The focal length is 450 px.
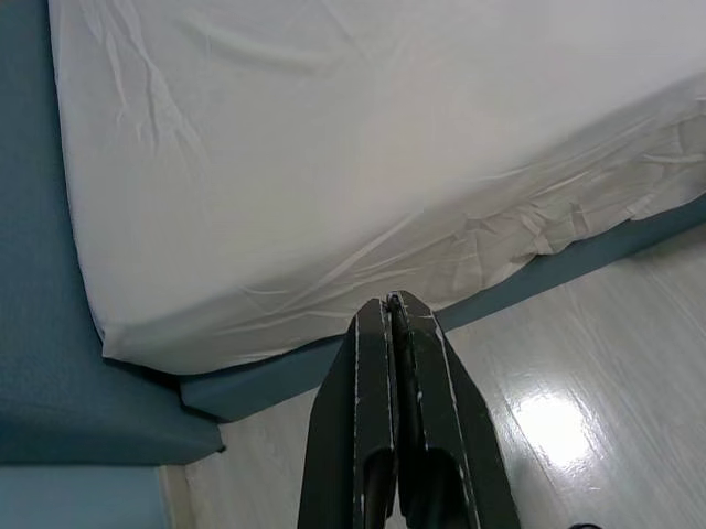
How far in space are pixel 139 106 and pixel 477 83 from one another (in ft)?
1.485

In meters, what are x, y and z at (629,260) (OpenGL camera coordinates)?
(0.512, 0.008, -0.832)

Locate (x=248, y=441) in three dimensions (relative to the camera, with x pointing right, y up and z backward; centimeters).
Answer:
(-19.6, -32.0, -80.2)

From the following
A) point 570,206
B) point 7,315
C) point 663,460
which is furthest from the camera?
point 663,460

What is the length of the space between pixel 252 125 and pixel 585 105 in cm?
37.9

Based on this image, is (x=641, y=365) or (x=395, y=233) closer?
(x=395, y=233)

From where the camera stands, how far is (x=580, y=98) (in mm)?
460

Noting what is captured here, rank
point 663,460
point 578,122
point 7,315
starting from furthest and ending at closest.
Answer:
point 663,460 > point 578,122 > point 7,315

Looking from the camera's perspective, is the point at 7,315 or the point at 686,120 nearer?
the point at 7,315

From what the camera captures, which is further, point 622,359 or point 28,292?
point 622,359

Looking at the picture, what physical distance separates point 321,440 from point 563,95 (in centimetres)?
50.0

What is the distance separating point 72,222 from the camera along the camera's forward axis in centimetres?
54.2

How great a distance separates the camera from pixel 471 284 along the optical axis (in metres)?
0.581

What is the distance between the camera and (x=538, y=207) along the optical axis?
502 mm

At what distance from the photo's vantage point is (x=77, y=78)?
2.196ft

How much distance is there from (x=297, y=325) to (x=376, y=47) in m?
0.364

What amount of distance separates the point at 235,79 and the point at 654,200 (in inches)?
23.20

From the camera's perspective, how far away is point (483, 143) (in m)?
0.464

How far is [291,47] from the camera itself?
60.0 centimetres

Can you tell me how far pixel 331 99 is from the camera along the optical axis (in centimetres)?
54.1

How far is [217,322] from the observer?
48.7cm

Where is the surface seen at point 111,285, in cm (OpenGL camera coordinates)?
(-27.0, -2.3, -48.8)

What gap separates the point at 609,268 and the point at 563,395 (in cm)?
26.0
